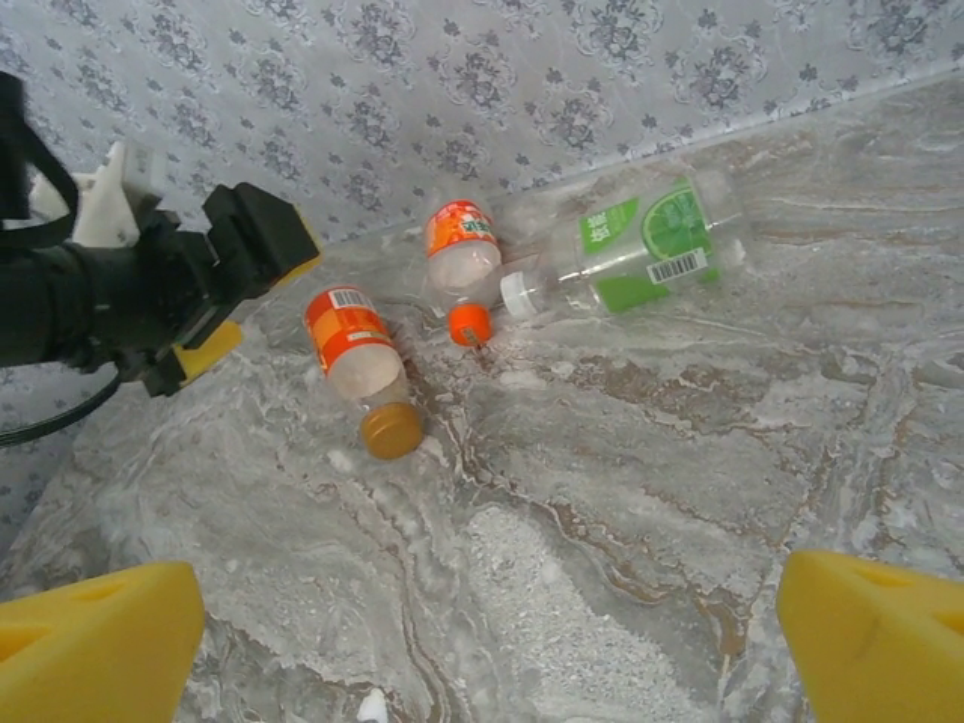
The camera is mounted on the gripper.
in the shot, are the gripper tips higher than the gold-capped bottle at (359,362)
no
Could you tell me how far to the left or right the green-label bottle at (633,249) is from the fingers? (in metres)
0.091 metres right
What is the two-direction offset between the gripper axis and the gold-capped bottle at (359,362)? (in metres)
0.092 metres left and 0.115 metres down
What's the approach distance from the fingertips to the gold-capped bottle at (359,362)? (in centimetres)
~32.7 centimetres
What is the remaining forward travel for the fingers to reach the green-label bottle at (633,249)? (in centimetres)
~28.2 centimetres
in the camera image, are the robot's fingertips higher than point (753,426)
no
